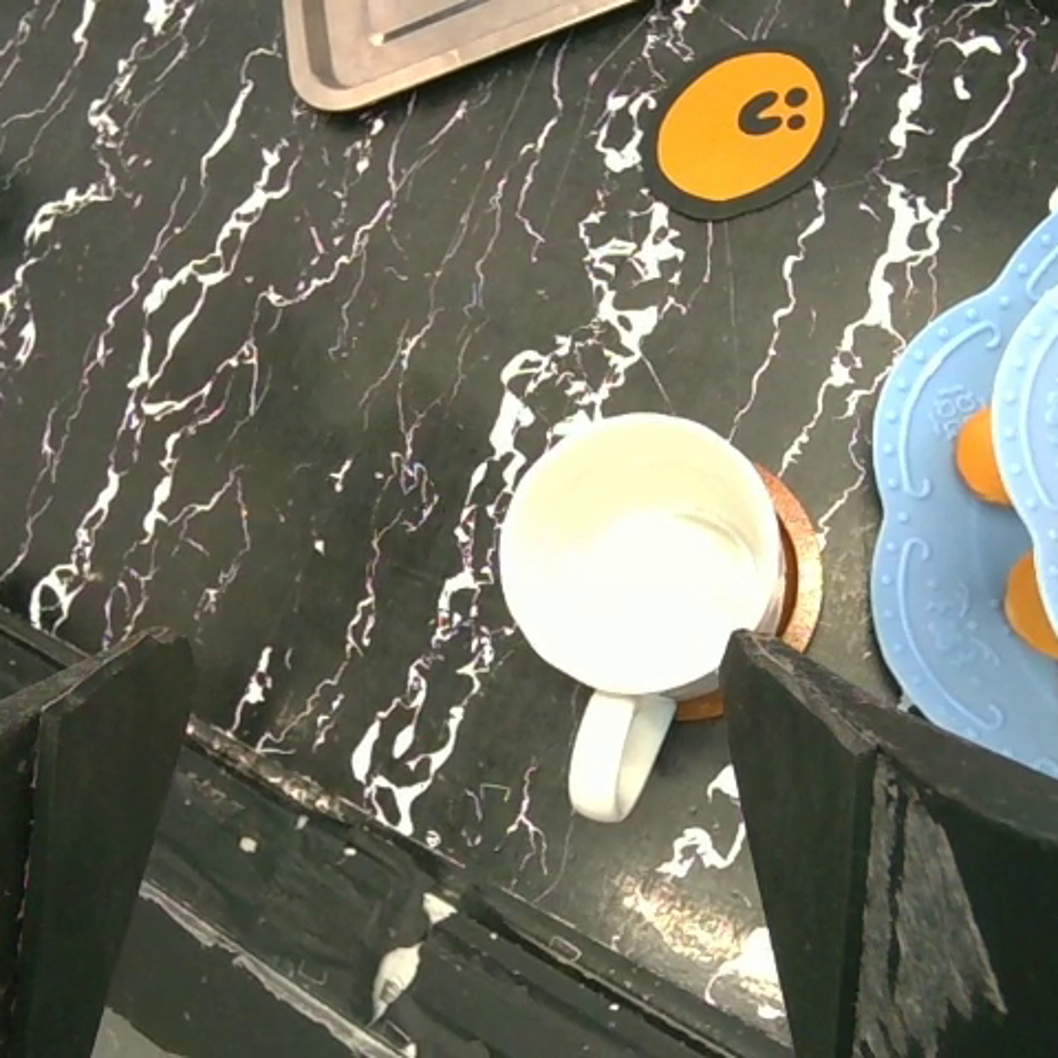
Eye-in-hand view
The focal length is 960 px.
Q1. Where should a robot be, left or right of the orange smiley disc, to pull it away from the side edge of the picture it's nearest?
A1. left

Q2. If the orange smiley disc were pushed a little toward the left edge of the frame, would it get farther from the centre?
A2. no

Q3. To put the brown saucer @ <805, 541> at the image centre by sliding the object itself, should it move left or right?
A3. left

